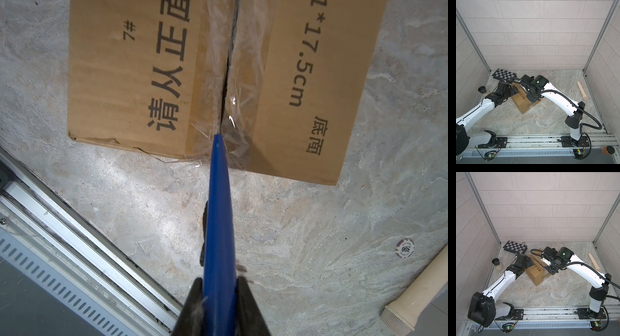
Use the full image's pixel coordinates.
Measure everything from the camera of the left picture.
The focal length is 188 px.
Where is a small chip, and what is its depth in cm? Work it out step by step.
Pixel: (404, 248)
Endpoints: (398, 255), (412, 240)
Size in the image = √((412 − 398)² + (255 − 240)²) = 21 px
Physical size ≈ 4.1 cm
Distance from the camera = focal length × physical size / size in the image = 188 × 4.1 / 21 = 36.7 cm
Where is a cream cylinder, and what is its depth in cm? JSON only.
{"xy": [422, 285], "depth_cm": 39.2}
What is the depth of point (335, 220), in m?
0.37
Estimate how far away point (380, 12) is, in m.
0.13
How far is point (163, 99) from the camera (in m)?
0.13
